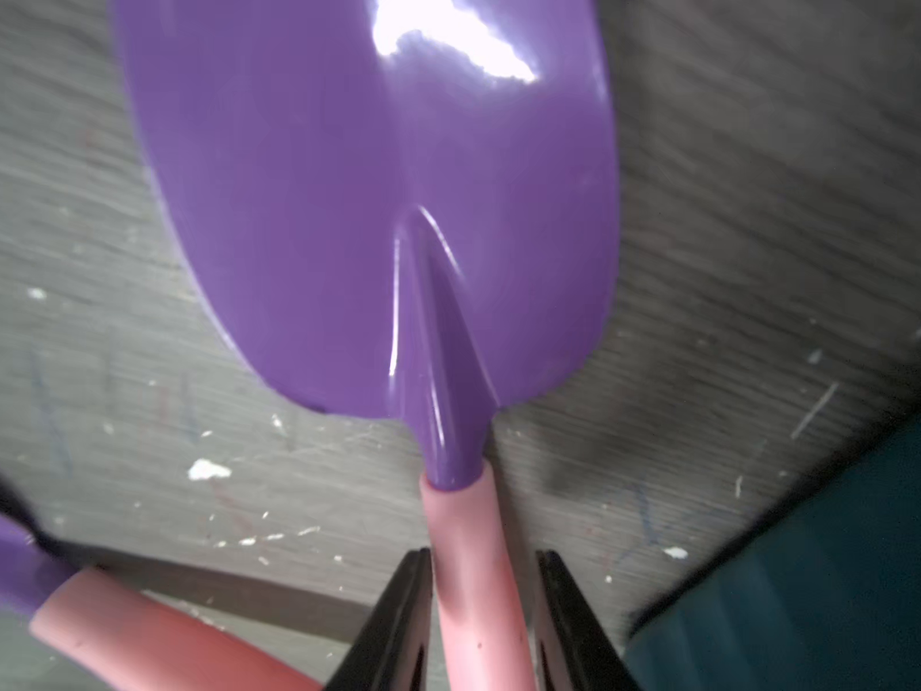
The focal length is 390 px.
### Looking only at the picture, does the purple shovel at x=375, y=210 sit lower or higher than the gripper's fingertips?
higher

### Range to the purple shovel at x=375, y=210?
62 mm

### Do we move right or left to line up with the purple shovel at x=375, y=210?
left

